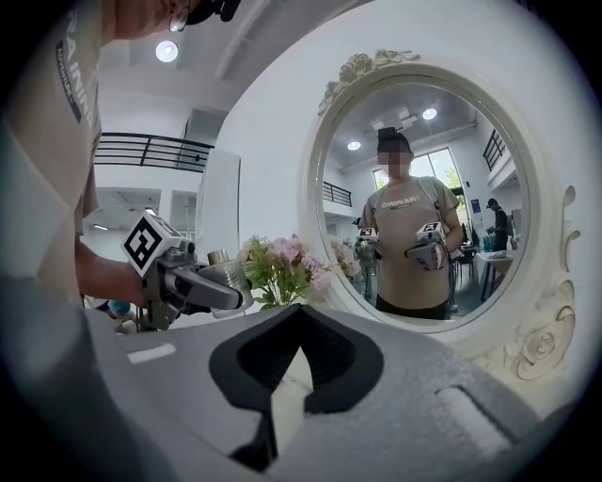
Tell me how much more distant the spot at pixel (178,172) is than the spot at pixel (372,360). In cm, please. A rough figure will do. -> 221
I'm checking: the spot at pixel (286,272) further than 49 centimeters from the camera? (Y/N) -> N.
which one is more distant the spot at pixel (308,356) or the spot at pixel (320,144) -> spot at pixel (320,144)
